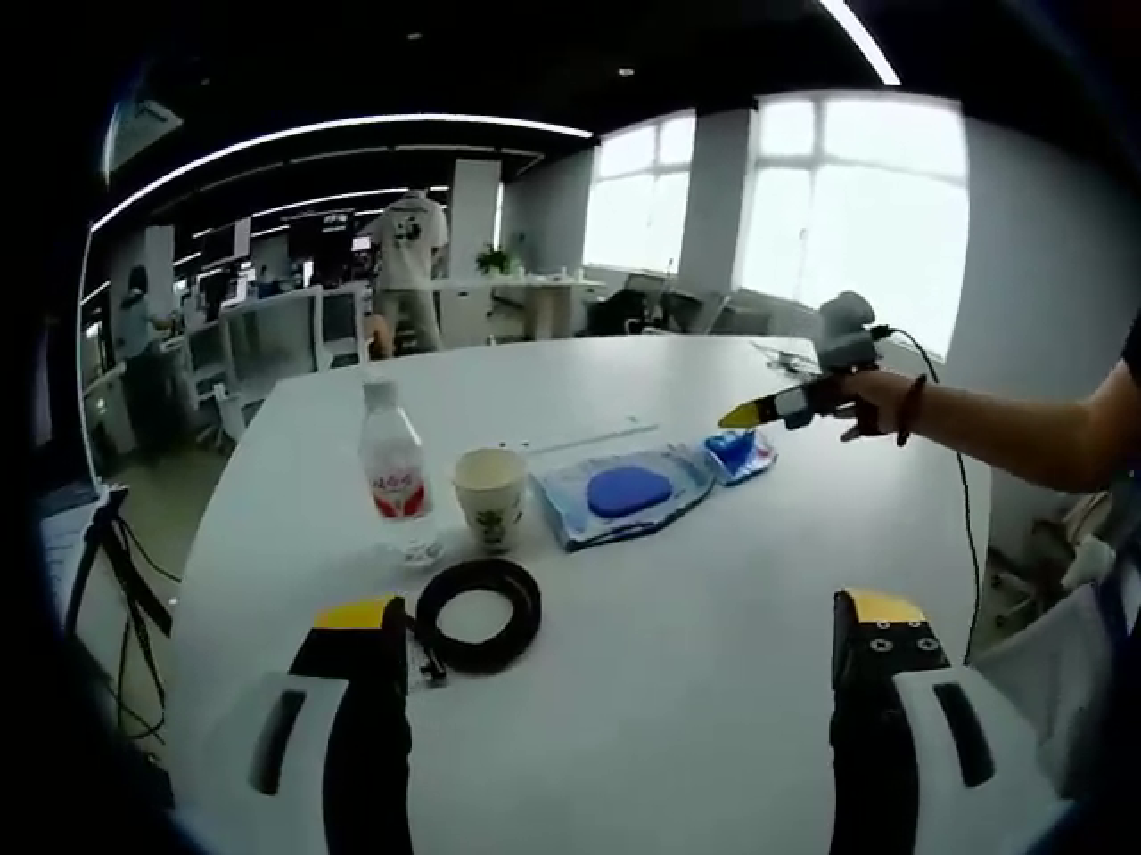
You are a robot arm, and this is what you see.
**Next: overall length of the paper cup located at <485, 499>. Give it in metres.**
Roughly 0.10 metres at its longest.

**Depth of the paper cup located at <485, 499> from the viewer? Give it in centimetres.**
30 centimetres, roughly.

